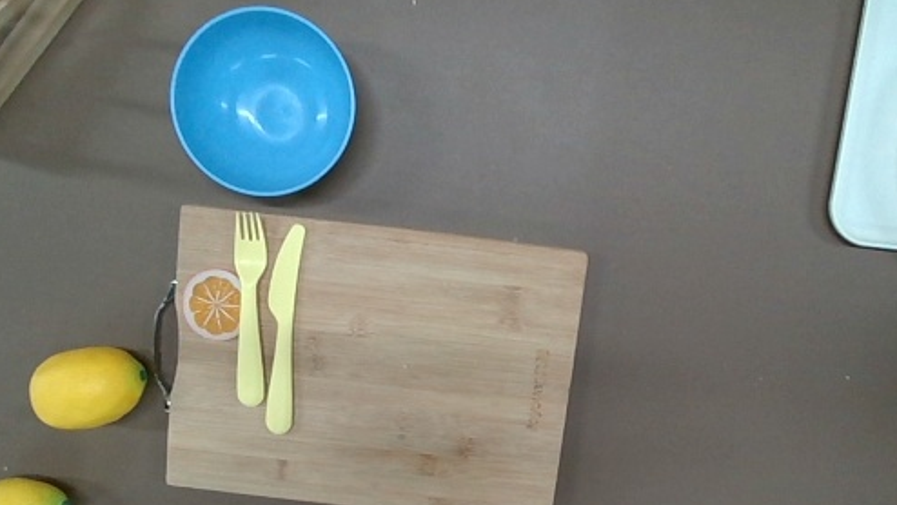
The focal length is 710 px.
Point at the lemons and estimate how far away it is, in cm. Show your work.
Pixel: (88, 386)
Opposite edges: (81, 347), (95, 428)
Apparent span = √((95 - 81)² + (428 - 347)²) = 82 px
Real span ≈ 6.4 cm
Distance from the camera = focal length × real span / apparent span = 710 × 6.4 / 82 = 55.4 cm
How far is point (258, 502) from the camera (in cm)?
60.7
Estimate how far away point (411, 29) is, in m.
0.555
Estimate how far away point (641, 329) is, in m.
0.592
